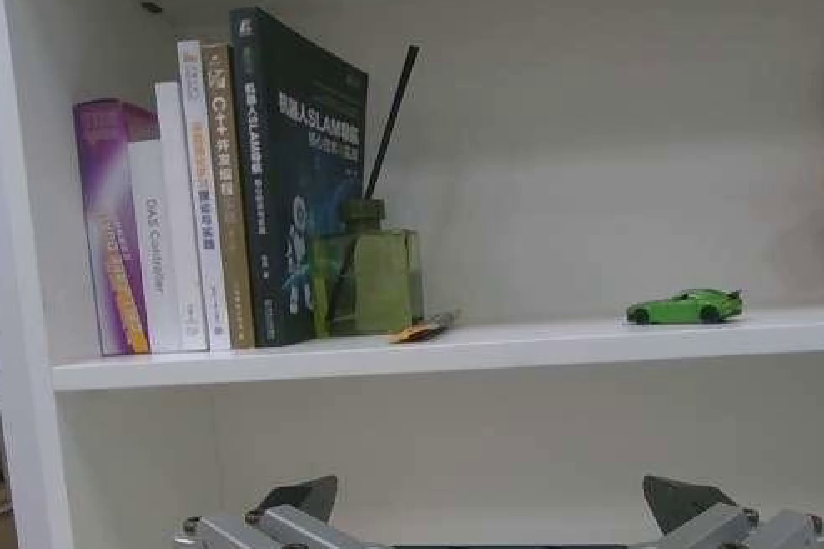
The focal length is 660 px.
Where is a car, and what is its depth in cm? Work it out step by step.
Pixel: (686, 307)
Opposite edges: (631, 307), (743, 307)
Size in the image = 743 - 631 = 112 px
Physical size ~ 7.8 cm
Distance = focal length * physical size / size in the image = 660 * 7.8 / 112 = 46.0 cm
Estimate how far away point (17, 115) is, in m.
0.463
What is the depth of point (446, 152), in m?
0.670
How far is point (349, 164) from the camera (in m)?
0.646
